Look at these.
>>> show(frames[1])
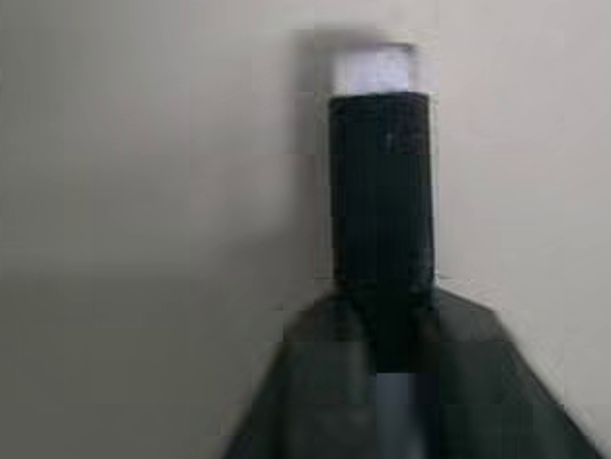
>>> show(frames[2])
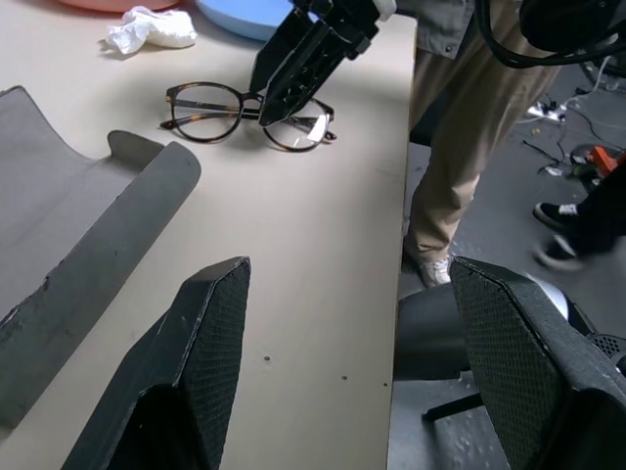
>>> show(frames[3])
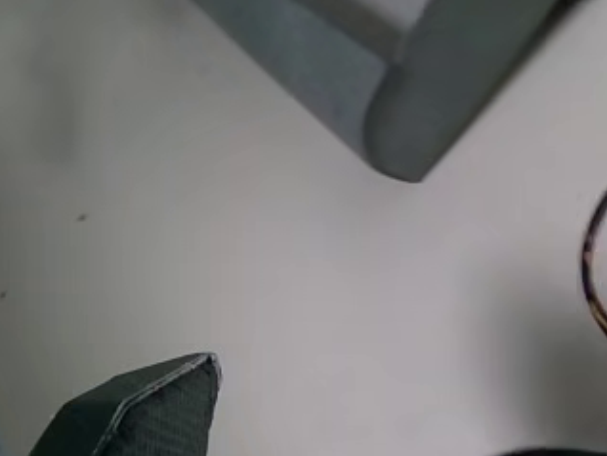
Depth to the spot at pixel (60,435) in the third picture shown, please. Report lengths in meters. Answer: 0.073 m.
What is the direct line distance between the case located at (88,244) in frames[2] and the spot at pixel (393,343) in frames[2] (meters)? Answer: Roughly 0.143 m in a straight line.
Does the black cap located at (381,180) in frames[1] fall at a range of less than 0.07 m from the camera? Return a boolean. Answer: false
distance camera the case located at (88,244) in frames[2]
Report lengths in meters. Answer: 0.161 m from the camera.
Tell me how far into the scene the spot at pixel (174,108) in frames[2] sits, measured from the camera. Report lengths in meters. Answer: The camera is 0.298 m from the spot at pixel (174,108) in frames[2].
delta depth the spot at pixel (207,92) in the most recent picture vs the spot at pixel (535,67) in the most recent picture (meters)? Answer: Estimated 0.073 m.
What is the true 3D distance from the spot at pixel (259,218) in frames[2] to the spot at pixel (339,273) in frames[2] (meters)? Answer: Somewhere around 0.059 m.
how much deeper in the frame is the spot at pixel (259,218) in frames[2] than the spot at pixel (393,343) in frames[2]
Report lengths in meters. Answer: The spot at pixel (259,218) in frames[2] sits 0.046 m further back.
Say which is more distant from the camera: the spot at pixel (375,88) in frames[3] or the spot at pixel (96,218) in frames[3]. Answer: It's the spot at pixel (96,218) in frames[3].
